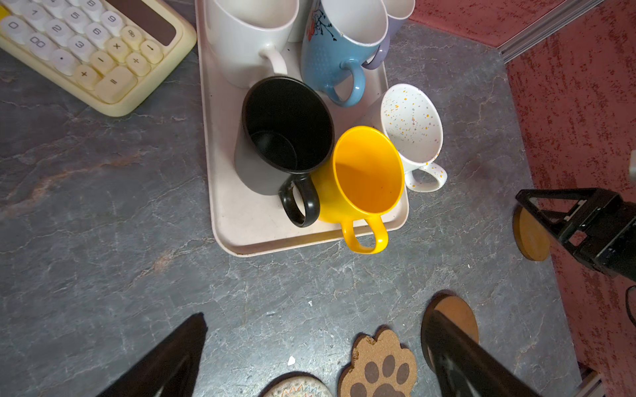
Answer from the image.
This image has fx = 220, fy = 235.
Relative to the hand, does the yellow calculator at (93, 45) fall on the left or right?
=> Left
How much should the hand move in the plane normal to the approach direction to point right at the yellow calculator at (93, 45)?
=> Left by 0.205m, up by 0.112m
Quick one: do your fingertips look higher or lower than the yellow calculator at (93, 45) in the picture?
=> Lower
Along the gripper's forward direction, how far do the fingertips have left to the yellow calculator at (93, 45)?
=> 0.187m
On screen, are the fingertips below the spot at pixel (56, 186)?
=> Yes
